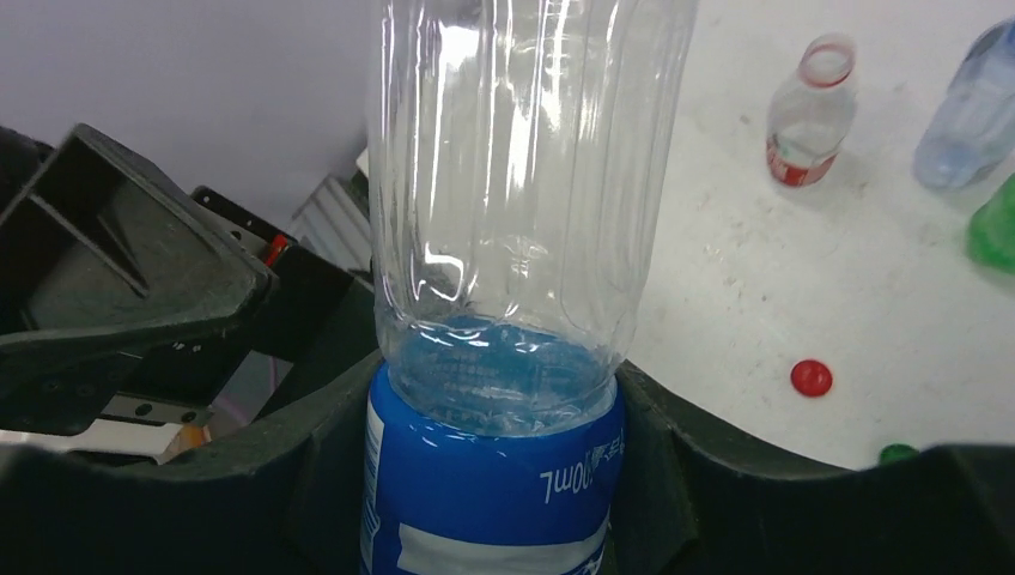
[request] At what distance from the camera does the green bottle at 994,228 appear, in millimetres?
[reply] 373
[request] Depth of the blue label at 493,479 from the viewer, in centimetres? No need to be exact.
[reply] 6
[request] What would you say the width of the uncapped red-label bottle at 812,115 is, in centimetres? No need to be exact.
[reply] 6
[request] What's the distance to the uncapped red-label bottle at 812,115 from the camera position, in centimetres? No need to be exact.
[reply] 38
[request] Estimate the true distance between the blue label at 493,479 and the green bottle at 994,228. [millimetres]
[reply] 477
